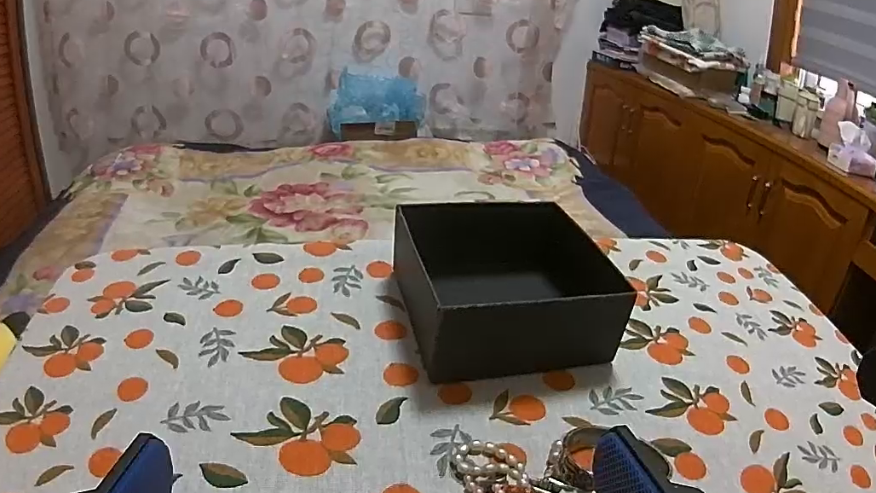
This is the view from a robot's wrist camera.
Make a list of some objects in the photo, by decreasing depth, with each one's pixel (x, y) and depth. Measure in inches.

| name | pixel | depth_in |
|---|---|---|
| blue plastic bag | [358, 97] | 81.1 |
| wooden cabinet | [664, 168] | 68.5 |
| wooden cabinet | [734, 170] | 54.1 |
| wooden cabinet | [808, 228] | 43.1 |
| black open box | [497, 288] | 15.5 |

